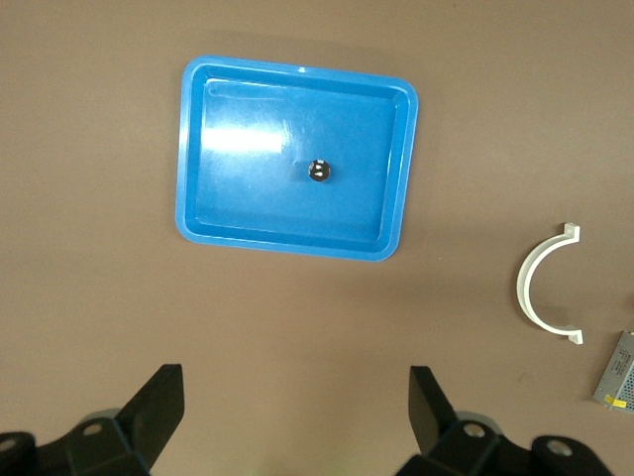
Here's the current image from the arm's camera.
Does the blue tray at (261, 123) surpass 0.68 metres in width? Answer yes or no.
no
